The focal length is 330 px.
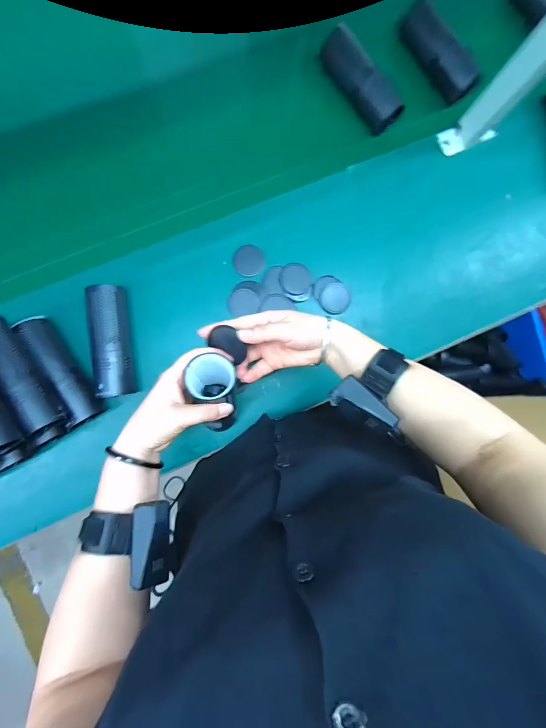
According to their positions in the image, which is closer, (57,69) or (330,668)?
(330,668)

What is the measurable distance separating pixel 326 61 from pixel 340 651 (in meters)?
0.760

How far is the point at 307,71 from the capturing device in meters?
0.578

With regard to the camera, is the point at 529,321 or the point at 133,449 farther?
the point at 529,321

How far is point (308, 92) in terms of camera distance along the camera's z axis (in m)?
0.590

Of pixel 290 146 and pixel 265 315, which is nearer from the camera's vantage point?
pixel 265 315

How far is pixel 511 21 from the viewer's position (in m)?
0.674

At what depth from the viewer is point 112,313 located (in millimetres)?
484

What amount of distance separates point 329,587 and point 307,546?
25mm

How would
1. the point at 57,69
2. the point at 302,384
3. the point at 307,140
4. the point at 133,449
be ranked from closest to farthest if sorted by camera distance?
the point at 133,449, the point at 302,384, the point at 307,140, the point at 57,69

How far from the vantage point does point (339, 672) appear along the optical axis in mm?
137

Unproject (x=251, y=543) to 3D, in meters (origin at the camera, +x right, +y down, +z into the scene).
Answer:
(-0.013, 0.110, 0.203)

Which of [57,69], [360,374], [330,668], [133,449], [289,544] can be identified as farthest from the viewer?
[57,69]

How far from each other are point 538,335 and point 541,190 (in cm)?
54.9

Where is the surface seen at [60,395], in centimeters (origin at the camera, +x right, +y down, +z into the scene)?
(-29.4, 4.4, 45.7)

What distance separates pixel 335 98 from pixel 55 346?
0.621 metres

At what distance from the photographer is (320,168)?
0.631 m

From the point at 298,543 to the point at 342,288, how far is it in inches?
17.25

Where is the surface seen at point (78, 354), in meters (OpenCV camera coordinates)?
(-0.303, -0.015, 0.515)

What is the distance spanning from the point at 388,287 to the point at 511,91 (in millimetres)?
313

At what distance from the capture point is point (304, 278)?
0.558m

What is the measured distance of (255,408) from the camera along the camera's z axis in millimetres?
541

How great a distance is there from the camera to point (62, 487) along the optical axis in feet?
1.659
